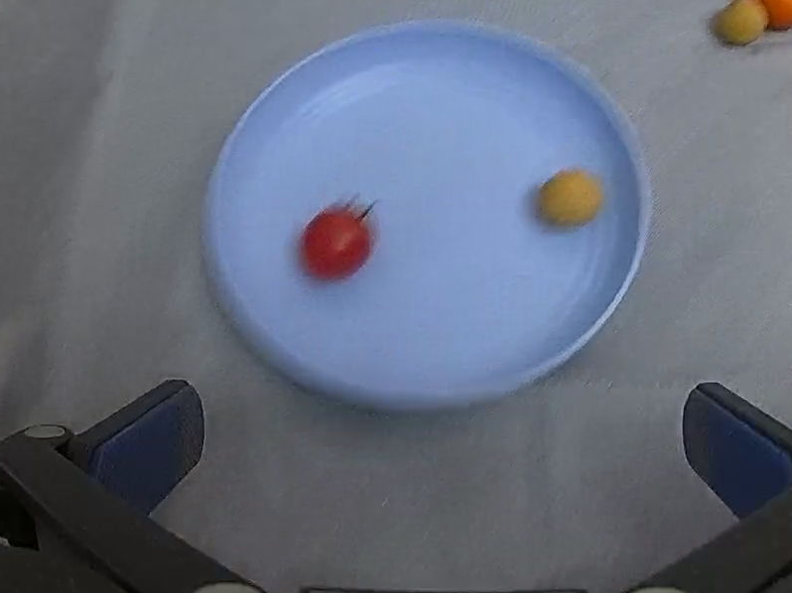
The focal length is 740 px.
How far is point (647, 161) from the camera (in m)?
0.356
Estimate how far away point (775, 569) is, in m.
0.064
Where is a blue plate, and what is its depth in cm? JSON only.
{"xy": [431, 104], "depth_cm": 36.6}
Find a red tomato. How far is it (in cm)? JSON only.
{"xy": [333, 243], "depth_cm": 31.2}
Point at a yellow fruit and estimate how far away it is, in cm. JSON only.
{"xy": [570, 198], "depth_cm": 32.1}
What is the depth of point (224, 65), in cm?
39.8
